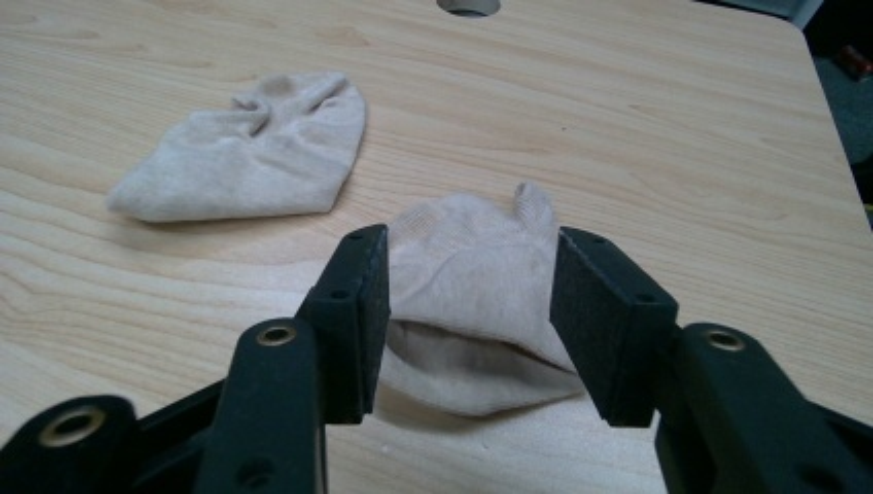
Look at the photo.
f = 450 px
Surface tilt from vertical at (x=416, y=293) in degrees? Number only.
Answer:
56
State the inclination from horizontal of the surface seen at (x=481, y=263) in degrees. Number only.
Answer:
16
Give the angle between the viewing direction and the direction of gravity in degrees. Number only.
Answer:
37
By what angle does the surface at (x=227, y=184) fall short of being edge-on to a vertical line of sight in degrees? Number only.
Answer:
65
